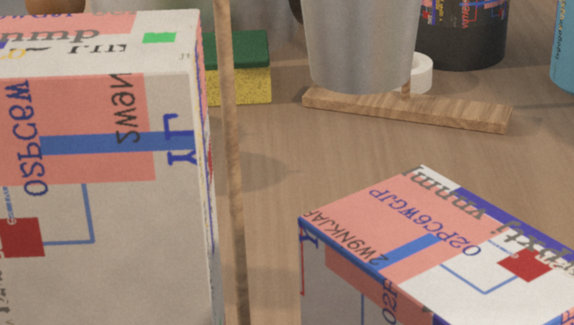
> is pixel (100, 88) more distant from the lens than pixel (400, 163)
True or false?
false
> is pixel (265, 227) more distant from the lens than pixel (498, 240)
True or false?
true
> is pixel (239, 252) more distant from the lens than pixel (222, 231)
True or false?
false
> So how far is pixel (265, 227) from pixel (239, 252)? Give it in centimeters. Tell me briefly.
About 16.2 cm.
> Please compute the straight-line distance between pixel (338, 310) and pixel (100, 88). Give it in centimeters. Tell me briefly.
Just about 11.1 cm.
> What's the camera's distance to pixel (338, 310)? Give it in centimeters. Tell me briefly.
The camera is 33.2 cm from pixel (338, 310).
